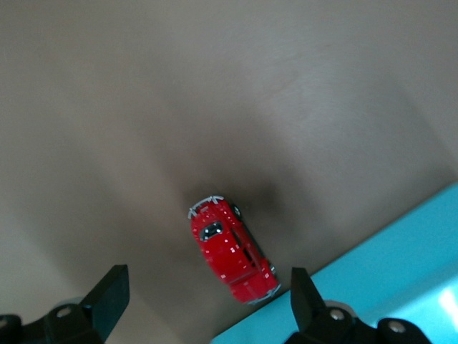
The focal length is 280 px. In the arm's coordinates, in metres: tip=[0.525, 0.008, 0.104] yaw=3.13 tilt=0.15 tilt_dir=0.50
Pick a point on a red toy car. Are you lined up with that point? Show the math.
Red toy car: pixel (230, 249)
Where the gripper would land: (228, 227)
Offset right in the image ~ 0.002 m
Offset up in the image ~ -0.016 m
Image right, in the arm's axes = (cos(yaw), sin(yaw)) = (cos(3.13), sin(3.13)) = (-1.000, 0.012)
Image up, in the arm's axes = (-sin(yaw), cos(yaw)) = (-0.012, -1.000)
Move = offset right * image right + offset up * image up = 0.002 * (-1.000, 0.012) + (-0.016) * (-0.012, -1.000) = (-0.002, 0.016) m
New position = tip + move = (0.525, 0.008) + (-0.002, 0.016) = (0.523, 0.024) m
Length of the move = sqrt((-0.002)**2 + 0.016**2) = 0.016 m
Lined up (within 0.02 m)? 0.016 < 0.02, so yes
